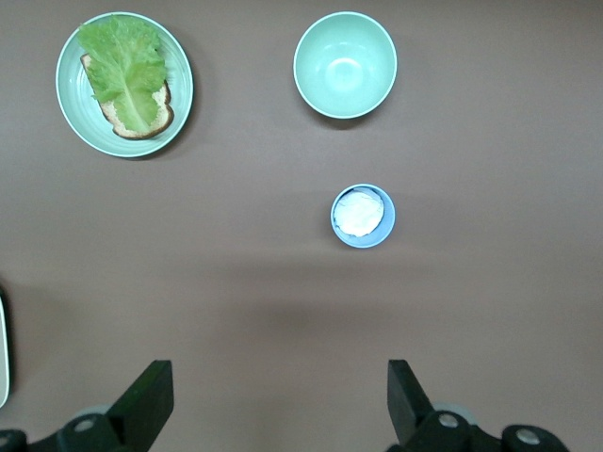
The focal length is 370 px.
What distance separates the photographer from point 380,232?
1.659 feet

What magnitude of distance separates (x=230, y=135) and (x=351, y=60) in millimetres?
206

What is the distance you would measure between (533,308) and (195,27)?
2.173ft

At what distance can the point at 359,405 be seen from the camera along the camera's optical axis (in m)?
0.59

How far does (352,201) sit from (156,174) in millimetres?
302

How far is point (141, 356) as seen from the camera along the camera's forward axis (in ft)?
1.96

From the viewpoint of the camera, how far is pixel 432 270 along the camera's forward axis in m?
0.56

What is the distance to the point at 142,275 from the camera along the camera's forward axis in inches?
22.81

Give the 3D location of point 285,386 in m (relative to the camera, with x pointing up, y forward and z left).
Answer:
(-0.255, 0.593, 0.030)

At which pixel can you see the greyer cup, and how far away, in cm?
(363, 216), 51.0 cm

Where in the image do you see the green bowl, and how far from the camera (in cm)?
(345, 64), 52.0 cm

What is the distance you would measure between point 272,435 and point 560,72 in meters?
0.71

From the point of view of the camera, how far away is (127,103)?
0.50 metres

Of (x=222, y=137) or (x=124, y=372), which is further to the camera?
(x=124, y=372)

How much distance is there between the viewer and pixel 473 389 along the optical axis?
58.1cm

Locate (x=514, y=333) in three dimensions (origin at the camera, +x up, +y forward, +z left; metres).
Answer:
(-0.162, 0.567, -0.329)

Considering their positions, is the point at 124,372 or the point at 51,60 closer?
the point at 51,60

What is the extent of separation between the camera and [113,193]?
565 millimetres
